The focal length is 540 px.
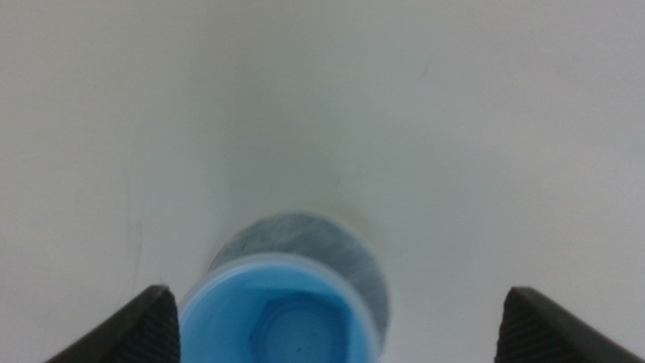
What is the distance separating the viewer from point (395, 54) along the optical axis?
26.1cm

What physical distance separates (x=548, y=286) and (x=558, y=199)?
39 millimetres

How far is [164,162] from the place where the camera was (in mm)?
261

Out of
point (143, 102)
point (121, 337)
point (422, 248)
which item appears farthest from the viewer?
point (143, 102)

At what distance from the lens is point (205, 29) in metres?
0.270

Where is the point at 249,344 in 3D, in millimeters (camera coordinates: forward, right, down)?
(239, -32, 72)

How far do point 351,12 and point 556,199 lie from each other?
129mm

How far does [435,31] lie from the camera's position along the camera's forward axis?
26.1cm

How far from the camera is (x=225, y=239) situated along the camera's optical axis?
0.253 meters

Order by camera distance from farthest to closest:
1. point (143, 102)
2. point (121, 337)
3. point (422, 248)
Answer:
1. point (143, 102)
2. point (422, 248)
3. point (121, 337)

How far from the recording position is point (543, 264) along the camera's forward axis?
242 mm

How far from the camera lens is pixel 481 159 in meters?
0.251

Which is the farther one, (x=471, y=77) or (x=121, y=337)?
(x=471, y=77)

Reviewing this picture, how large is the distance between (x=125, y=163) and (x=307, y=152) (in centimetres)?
9.0

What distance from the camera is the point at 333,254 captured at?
0.242m

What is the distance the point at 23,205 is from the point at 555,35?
0.267m

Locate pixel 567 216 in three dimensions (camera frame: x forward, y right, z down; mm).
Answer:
(244, 108, 15)

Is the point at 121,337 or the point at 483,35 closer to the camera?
the point at 121,337

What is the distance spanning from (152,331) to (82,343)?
0.015m

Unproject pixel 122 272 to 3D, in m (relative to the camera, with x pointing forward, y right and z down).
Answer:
(0.254, -0.095, 0.043)

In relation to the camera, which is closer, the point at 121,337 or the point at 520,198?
the point at 121,337

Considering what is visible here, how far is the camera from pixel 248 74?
0.870 feet

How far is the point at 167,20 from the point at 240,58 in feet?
0.142
